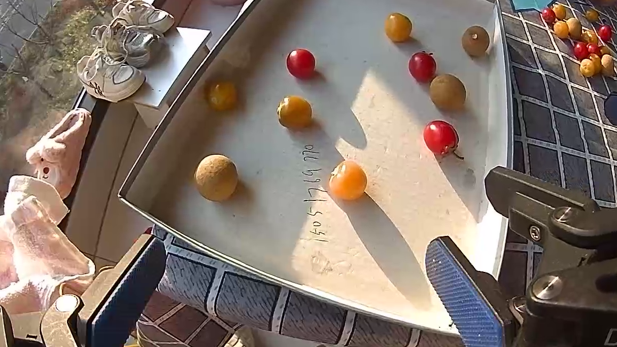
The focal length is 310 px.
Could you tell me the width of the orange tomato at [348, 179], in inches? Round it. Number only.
1

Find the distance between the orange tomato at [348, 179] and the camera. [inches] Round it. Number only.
7

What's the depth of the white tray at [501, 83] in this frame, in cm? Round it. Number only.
19

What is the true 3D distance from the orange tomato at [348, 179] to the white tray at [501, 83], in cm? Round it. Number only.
14

